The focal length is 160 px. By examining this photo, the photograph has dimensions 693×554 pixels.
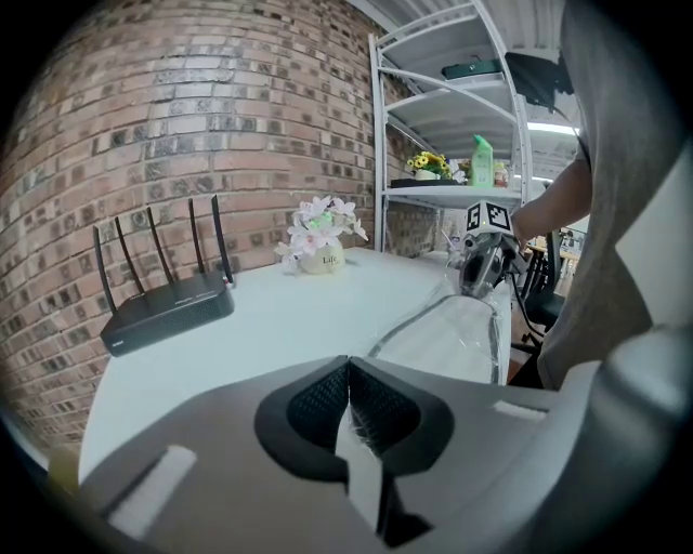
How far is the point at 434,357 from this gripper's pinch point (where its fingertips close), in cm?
12.6

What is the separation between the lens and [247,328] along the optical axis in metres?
0.225

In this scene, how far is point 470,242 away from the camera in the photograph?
295 mm

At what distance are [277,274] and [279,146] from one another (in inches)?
16.37

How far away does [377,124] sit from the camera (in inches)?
23.12

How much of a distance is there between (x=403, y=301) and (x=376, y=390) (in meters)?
0.239

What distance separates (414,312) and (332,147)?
2.149 ft

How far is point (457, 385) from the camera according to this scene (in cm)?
5.8

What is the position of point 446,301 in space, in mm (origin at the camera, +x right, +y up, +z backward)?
(197, -50, -286)

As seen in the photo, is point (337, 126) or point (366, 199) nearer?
point (337, 126)

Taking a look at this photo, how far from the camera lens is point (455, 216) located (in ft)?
5.818

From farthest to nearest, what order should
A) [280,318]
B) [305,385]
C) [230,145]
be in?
[230,145] > [280,318] > [305,385]

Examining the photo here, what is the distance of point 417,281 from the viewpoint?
1.235 feet

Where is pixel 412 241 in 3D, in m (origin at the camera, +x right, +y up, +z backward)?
(0.482, 0.245, -1.121)

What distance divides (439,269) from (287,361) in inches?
18.18

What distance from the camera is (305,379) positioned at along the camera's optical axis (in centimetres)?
7.5

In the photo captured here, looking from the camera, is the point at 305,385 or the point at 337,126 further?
the point at 337,126

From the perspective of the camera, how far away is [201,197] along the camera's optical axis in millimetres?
335

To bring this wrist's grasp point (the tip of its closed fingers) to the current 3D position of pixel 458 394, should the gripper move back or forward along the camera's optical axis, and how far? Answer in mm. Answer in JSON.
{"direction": "back", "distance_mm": 58}

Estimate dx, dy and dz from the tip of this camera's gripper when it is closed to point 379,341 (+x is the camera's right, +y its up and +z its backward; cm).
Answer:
(3.7, -3.4, -9.4)

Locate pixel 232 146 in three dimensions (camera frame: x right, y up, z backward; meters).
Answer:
(-0.326, 0.373, -0.339)

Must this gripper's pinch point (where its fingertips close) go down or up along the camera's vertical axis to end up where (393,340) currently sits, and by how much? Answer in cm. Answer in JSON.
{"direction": "down", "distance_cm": 3.3}

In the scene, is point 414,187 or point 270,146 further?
point 414,187

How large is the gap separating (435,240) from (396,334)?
150.8cm

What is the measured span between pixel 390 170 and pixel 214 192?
822mm

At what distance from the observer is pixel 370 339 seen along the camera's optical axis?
0.209m

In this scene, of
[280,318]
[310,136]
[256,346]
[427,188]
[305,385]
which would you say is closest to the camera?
[305,385]
